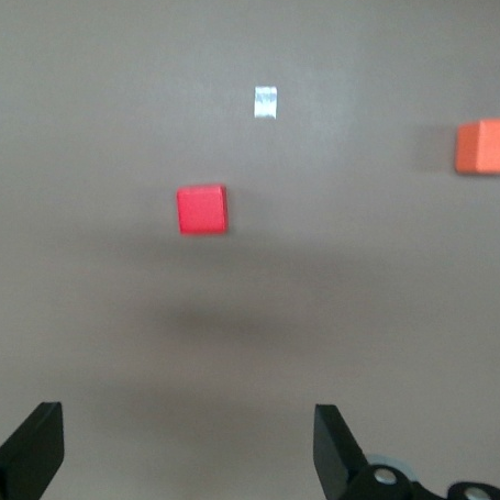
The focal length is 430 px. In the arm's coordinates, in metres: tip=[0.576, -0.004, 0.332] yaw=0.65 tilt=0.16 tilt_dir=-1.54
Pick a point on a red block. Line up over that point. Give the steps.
Red block: pixel (202, 206)
Going straight down, the gripper lands at: (235, 241)
Offset right in the image: about -0.031 m
Offset up in the image: about 0.046 m
Image right, in the arm's axes = (cos(yaw), sin(yaw)) = (cos(0.65), sin(0.65)) = (0.796, 0.605)
Image up, in the arm's axes = (-sin(yaw), cos(yaw)) = (-0.605, 0.796)
Move = offset right * image right + offset up * image up = -0.031 * (0.796, 0.605) + 0.046 * (-0.605, 0.796) = (-0.053, 0.018) m
Goal = tip + move = (0.576, -0.004) + (-0.053, 0.018) = (0.523, 0.014) m
Distance to move = sqrt((-0.053)^2 + 0.018^2) = 0.056 m
Lined up before the move (within 0.02 m)? 0.056 >= 0.02, so no
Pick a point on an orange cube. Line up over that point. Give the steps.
Orange cube: pixel (492, 145)
Going straight down, the gripper lands at: (235, 241)
Offset right in the image: about 0.256 m
Offset up in the image: about 0.103 m
Image right, in the arm's axes = (cos(yaw), sin(yaw)) = (cos(0.65), sin(0.65)) = (0.796, 0.605)
Image up, in the arm's axes = (-sin(yaw), cos(yaw)) = (-0.605, 0.796)
Move = offset right * image right + offset up * image up = 0.256 * (0.796, 0.605) + 0.103 * (-0.605, 0.796) = (0.141, 0.237) m
Goal = tip + move = (0.576, -0.004) + (0.141, 0.237) = (0.717, 0.233) m
Distance to move = sqrt(0.141^2 + 0.237^2) = 0.276 m
Lined up before the move (within 0.02 m)? 0.276 >= 0.02, so no
